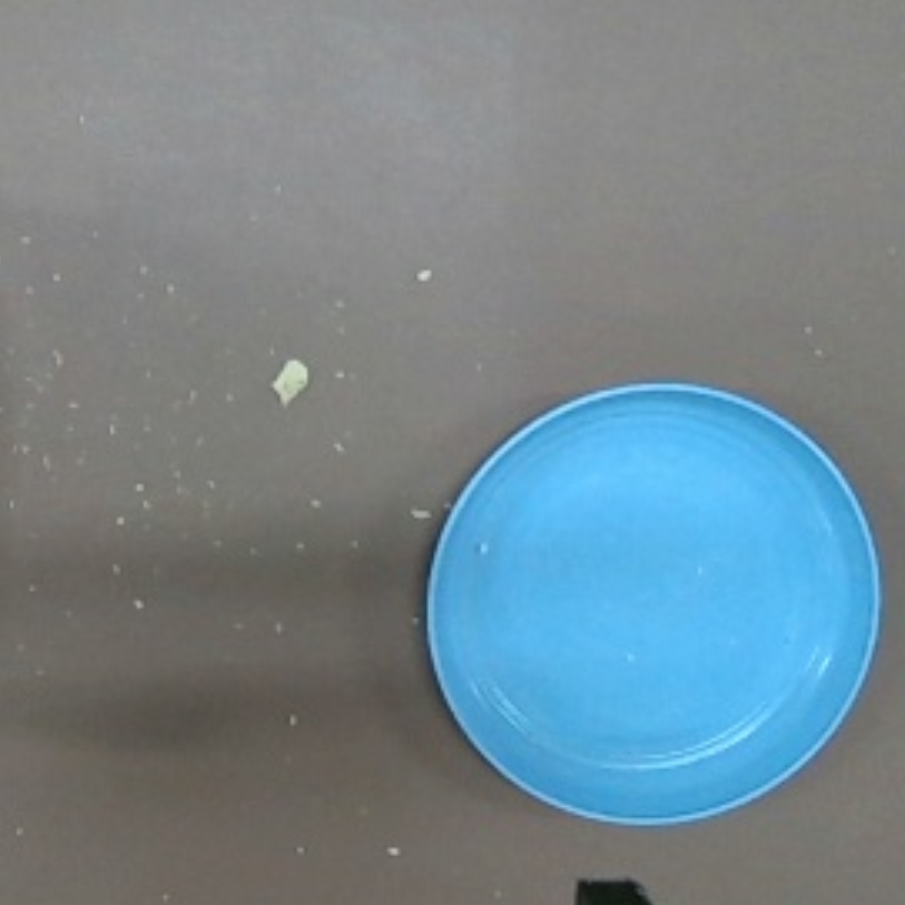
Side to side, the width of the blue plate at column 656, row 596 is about 7.7 in.
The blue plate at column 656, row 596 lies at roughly 22.9 in from the camera.
